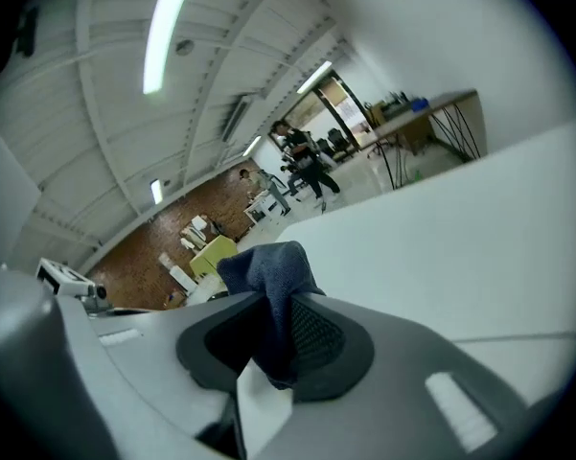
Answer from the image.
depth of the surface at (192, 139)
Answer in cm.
237.4 centimeters from the camera.
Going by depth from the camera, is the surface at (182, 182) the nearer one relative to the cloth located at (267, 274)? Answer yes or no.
no
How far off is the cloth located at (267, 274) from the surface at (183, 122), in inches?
I'd say 130.4 inches.
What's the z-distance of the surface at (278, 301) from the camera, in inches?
Approximately 3.9 inches.
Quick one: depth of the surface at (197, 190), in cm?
Its depth is about 426.5 centimeters.
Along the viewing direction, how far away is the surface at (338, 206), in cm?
The camera is 229.1 centimeters from the surface at (338, 206).
